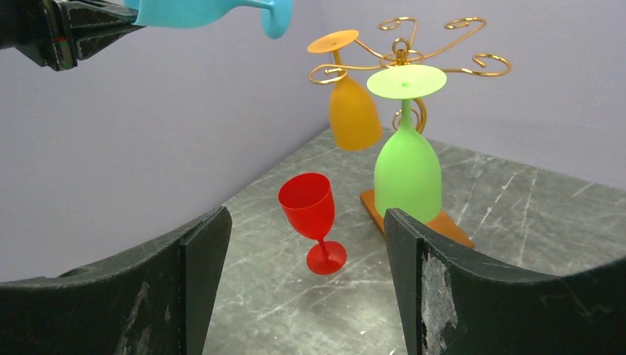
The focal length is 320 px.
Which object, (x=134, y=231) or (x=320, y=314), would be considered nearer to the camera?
(x=320, y=314)

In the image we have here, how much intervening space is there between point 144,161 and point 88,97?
149 mm

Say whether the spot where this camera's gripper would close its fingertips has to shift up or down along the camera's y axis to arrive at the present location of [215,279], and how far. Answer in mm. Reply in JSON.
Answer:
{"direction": "down", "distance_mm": 23}

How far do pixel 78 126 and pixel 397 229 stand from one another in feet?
2.017

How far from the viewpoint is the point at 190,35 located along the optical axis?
0.626m

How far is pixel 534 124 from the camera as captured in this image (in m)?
0.630

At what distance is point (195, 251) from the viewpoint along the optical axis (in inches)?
4.26

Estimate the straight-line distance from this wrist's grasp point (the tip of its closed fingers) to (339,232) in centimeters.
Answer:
49.0

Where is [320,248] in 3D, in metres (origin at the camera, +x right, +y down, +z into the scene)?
(0.002, 0.136, 0.600)

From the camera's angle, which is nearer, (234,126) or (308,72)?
(234,126)

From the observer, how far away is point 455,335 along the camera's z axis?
0.073m

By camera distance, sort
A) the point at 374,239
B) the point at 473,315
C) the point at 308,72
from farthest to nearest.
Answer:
the point at 308,72
the point at 374,239
the point at 473,315

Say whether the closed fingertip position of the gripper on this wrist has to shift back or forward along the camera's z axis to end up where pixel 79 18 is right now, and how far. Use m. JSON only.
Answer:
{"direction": "forward", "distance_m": 0.131}

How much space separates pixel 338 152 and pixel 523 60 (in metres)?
0.446

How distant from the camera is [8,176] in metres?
0.497

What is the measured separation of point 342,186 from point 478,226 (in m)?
0.295

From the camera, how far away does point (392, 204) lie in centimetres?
37.5

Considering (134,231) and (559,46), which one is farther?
(134,231)

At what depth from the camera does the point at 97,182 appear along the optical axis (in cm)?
58.7

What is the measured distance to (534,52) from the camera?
0.564 m

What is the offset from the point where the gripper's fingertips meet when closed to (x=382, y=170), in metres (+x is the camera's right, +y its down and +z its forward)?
(0.080, -0.025, 0.221)

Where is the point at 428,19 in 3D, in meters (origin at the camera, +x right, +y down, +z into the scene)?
(0.229, -0.326, 0.665)

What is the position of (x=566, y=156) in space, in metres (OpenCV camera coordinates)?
(0.483, -0.038, 0.618)

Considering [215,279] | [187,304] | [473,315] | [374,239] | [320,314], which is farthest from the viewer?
[374,239]

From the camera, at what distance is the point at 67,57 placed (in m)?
0.290

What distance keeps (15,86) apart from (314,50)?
44.7cm

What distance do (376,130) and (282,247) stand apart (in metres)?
0.289
